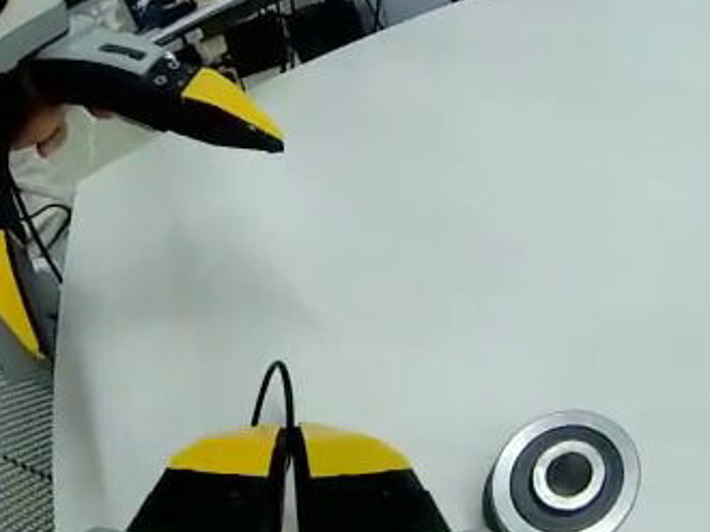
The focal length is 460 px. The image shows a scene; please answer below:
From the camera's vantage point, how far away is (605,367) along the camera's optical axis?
0.460 feet

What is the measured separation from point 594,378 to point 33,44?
26.5 centimetres

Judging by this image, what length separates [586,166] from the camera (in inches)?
8.81

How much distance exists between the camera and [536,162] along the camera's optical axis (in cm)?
24.0

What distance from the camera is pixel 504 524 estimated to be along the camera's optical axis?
99mm

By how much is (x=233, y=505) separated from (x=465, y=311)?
12.9 centimetres

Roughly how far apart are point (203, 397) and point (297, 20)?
2.647 metres

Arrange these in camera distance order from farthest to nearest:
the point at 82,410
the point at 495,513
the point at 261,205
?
1. the point at 261,205
2. the point at 82,410
3. the point at 495,513

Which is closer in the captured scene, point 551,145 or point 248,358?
point 248,358

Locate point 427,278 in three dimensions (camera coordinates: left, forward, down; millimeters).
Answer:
(-32, 199, 6)

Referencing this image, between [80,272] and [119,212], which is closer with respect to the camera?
[80,272]

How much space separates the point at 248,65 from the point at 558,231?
3041mm

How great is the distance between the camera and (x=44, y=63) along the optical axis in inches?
6.10

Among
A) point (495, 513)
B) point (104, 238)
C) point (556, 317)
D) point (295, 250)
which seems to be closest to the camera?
point (495, 513)

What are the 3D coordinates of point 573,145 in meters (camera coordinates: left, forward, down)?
(-0.132, 0.242, -0.066)

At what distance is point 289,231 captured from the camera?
25.8 cm

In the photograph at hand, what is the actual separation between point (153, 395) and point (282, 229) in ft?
0.398

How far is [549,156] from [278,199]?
0.171 m

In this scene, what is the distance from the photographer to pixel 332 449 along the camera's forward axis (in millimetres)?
95

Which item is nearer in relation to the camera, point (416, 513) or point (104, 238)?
point (416, 513)

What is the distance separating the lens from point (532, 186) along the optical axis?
8.88 inches

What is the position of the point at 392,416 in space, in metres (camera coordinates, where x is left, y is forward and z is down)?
(-0.014, 0.153, 0.053)

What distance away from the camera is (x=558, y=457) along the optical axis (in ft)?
0.347
